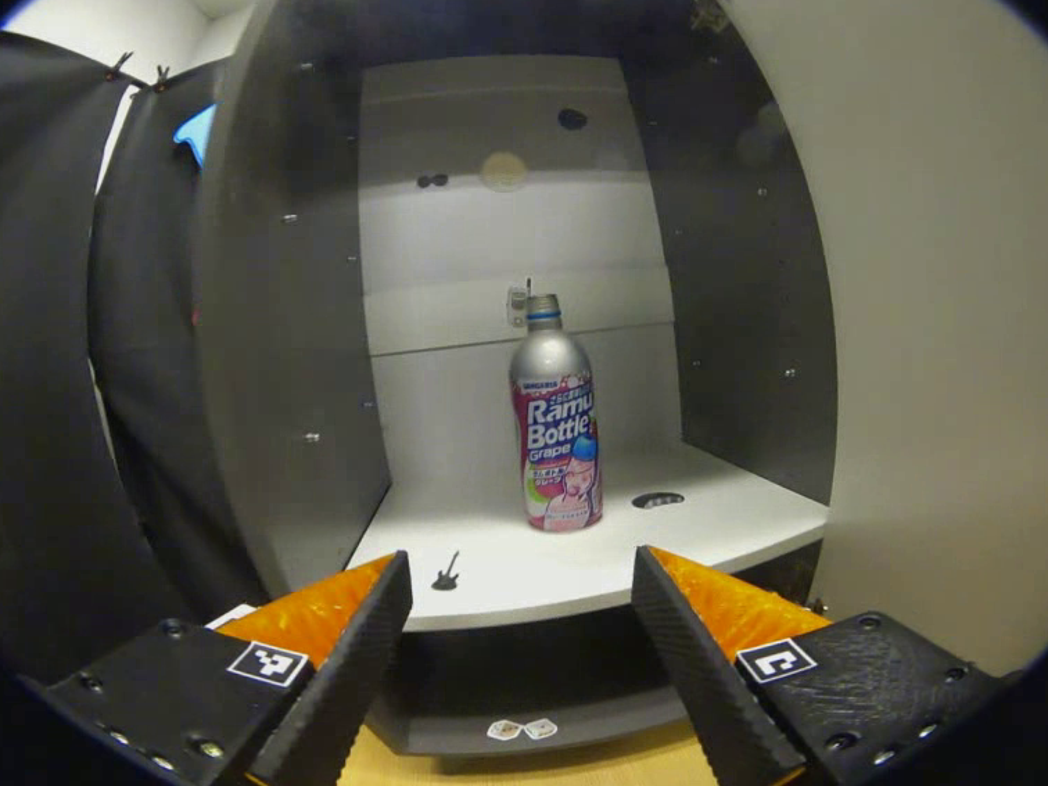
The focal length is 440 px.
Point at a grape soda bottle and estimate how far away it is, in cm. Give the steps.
Position in the image: (556, 423)
Edge pixels: (515, 411), (595, 402)
Size in pixels = √((595 − 515)² + (411 − 402)²) = 81 px
Actual size ≈ 5.7 cm
Depth = focal length × actual size / size in pixels = 440 × 5.7 / 81 = 31.0 cm
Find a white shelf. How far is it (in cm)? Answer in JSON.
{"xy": [506, 574], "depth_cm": 24.6}
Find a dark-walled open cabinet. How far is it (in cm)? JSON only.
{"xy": [286, 345], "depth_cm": 23.8}
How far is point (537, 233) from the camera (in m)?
0.478
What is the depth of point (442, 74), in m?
0.454
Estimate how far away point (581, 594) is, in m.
0.215
